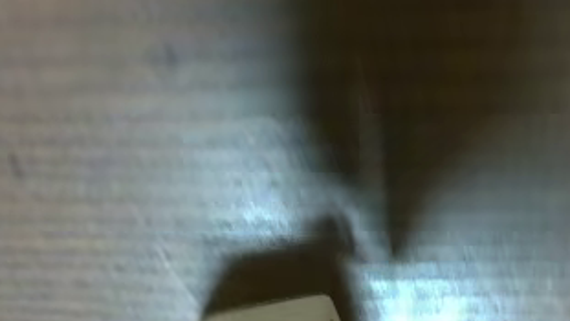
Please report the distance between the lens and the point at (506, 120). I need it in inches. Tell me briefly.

3.8 inches or so.

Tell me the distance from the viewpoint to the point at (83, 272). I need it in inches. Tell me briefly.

About 4.9 inches.

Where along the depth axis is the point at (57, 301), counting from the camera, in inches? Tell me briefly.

Maybe 5.0 inches.

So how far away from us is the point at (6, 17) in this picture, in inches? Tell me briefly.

4.2 inches from the camera.

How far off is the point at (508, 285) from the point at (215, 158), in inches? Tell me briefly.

I get 2.3 inches.

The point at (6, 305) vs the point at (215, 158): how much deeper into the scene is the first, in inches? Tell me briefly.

Roughly 0.9 inches farther from the camera.

